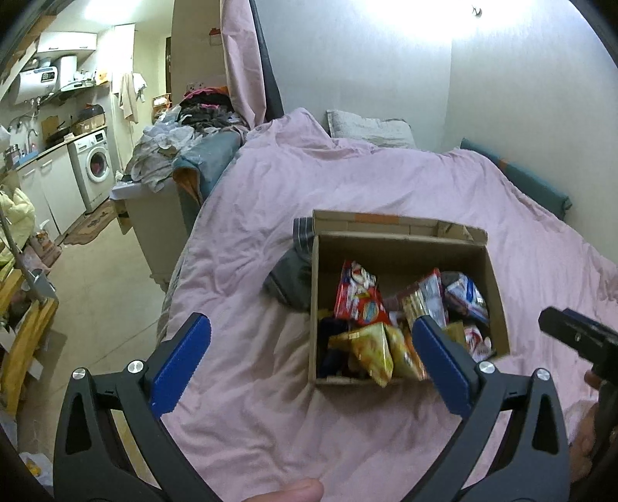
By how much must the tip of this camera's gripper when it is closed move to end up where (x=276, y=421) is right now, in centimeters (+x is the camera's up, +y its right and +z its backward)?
(-17.4, -4.0, -9.8)

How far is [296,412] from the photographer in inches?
9.55

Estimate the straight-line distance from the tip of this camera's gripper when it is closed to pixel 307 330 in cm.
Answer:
23.9

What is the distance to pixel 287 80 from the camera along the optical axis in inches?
50.86

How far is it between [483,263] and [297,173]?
2.138 feet

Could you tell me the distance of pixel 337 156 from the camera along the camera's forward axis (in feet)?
3.263

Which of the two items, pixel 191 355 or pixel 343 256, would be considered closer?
pixel 191 355

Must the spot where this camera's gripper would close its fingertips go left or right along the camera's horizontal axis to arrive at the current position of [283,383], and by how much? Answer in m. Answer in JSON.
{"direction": "left", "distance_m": 0.036}

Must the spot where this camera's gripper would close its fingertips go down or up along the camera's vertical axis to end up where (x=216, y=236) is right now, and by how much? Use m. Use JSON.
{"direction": "up", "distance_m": 0.056}

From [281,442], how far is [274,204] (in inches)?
20.48

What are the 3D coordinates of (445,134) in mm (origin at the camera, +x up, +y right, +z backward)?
(912, 1089, -1529)

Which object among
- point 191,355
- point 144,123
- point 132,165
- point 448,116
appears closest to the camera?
point 191,355

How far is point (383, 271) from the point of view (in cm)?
38.1

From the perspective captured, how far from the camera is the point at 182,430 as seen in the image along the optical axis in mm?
194

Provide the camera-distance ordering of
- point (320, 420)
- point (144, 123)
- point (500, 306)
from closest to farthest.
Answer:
1. point (320, 420)
2. point (500, 306)
3. point (144, 123)

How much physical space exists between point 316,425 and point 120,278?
136.7 cm

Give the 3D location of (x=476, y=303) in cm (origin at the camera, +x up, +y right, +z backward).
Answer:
(-8.2, 24.6, -28.3)

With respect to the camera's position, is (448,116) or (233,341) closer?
(233,341)

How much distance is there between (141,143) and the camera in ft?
2.077

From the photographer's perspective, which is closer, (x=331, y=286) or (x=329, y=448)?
(x=329, y=448)

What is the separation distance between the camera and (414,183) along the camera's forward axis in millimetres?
843

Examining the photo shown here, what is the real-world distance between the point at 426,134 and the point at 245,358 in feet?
6.346

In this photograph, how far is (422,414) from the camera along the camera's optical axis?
9.27 inches

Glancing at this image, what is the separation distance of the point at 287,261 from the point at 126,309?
1.015 m

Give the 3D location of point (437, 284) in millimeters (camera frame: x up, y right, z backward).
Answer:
(-51, 176, -293)

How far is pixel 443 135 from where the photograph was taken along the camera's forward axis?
61.88 inches

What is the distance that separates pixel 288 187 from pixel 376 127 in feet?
3.719
